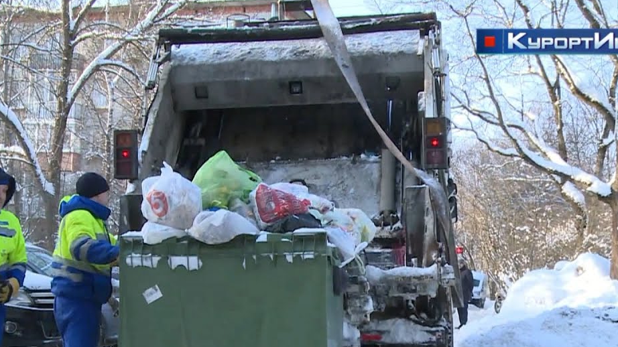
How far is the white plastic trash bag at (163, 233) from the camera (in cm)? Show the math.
Endpoints: (143, 224), (186, 235)
Actual size ≈ 21.8 cm
Apparent size = √((186 − 143)² + (235 − 224)²) = 44 px
Focal length ≈ 850 px
Distance = focal length × actual size ÷ apparent size = 850 × 21.8 ÷ 44 = 421.1 cm
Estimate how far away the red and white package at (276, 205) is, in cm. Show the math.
Endpoints: (251, 203), (309, 203)
Actual size ≈ 30.6 cm
Apparent size = 309 − 251 = 58 px
Distance = focal length × actual size ÷ apparent size = 850 × 30.6 ÷ 58 = 448.4 cm
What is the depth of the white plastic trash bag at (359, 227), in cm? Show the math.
Endpoints: (338, 208), (370, 241)
Actual size ≈ 27.3 cm
Apparent size = √((370 − 338)² + (241 − 208)²) = 46 px
Distance = focal length × actual size ÷ apparent size = 850 × 27.3 ÷ 46 = 504.5 cm
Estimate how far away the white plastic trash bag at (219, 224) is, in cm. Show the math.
Endpoints: (187, 231), (255, 224)
Actual size ≈ 33.4 cm
Apparent size = √((255 − 187)² + (231 − 224)²) = 68 px
Distance = focal length × actual size ÷ apparent size = 850 × 33.4 ÷ 68 = 417.5 cm
